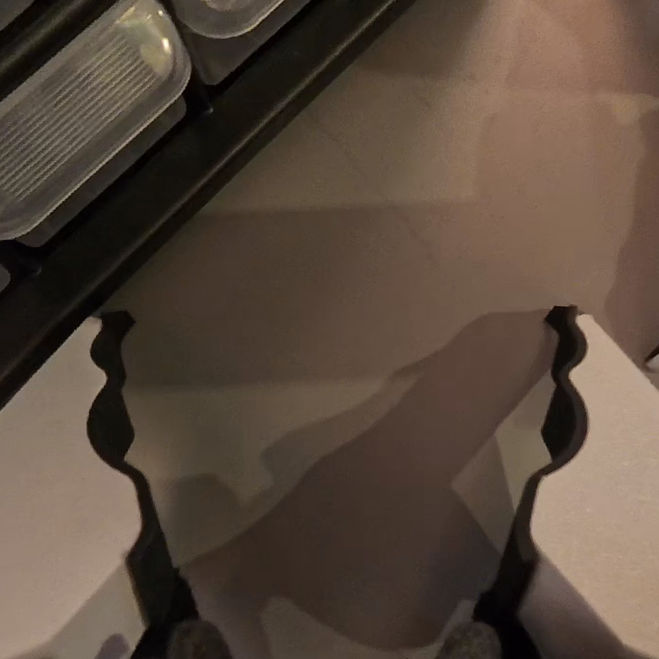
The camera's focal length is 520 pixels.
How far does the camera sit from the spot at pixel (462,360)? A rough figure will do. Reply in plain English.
Approximately 14 centimeters.

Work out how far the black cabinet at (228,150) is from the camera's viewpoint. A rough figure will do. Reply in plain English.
Around 14 centimeters.

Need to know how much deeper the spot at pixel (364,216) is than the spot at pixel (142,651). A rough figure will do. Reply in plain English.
by 3 centimeters

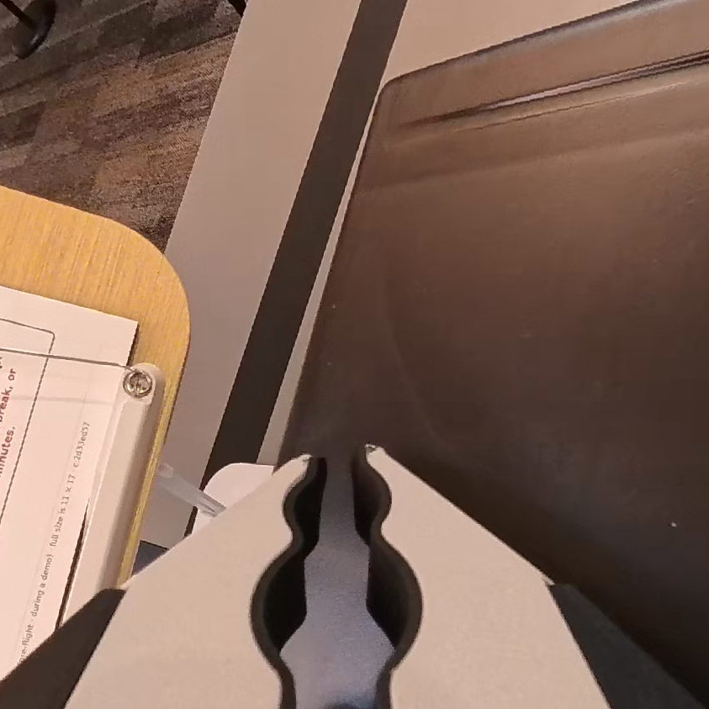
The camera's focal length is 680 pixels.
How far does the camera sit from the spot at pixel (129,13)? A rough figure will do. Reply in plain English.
Approximately 255 centimeters.

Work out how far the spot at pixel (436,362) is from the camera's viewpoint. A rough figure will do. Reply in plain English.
Around 16 centimeters.

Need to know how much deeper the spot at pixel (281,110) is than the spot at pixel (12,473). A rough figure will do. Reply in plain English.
by 35 centimeters

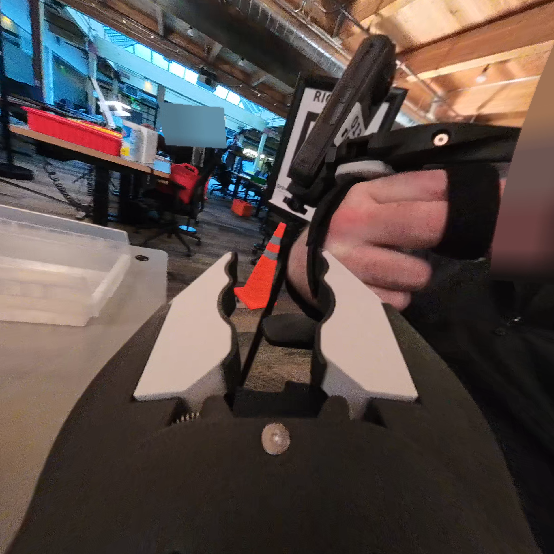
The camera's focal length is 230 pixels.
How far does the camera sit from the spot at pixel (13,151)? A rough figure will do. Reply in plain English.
Approximately 361 centimeters.

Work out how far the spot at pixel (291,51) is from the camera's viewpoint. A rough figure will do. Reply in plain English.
Around 358 centimeters.

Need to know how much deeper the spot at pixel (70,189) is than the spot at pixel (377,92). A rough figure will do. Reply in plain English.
by 282 centimeters

